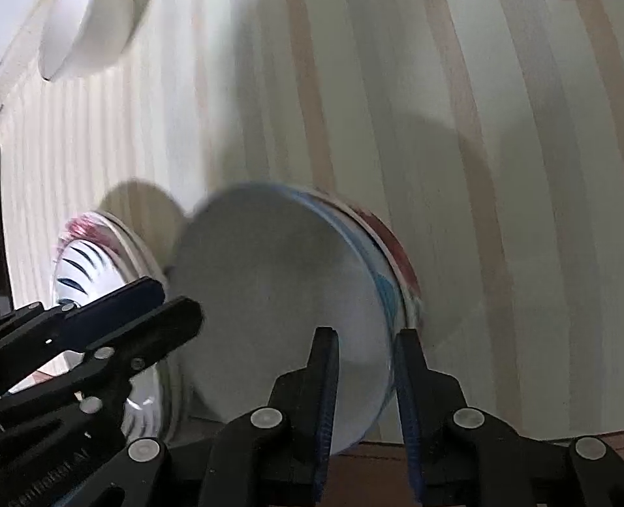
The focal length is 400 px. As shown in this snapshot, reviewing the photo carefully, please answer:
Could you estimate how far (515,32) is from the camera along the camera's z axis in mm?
152

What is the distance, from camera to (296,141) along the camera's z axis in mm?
220

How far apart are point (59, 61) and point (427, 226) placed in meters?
0.365

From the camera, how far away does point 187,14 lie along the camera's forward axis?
0.847ft

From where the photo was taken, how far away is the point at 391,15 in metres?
0.182

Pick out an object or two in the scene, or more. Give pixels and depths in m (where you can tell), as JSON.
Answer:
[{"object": "striped tablecloth", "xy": [560, 186], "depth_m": 0.153}, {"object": "leaf-patterned plate", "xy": [85, 263], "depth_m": 0.305}, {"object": "red-flowered bowl", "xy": [407, 278]}]

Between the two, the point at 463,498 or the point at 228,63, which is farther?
the point at 228,63

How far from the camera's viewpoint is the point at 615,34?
0.415 feet

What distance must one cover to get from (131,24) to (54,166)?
0.639 ft

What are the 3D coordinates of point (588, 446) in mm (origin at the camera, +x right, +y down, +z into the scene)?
(52, 39, 58)

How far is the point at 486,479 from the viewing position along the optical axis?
2.20 inches

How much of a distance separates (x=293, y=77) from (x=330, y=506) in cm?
28.0

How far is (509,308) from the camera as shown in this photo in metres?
0.172

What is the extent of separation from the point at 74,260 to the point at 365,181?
10.23 inches

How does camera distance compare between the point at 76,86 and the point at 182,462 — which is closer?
the point at 182,462

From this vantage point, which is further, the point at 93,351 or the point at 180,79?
the point at 180,79

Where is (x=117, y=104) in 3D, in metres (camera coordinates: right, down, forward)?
(-0.176, -0.127, 0.311)

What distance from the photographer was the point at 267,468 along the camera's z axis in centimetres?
6.9
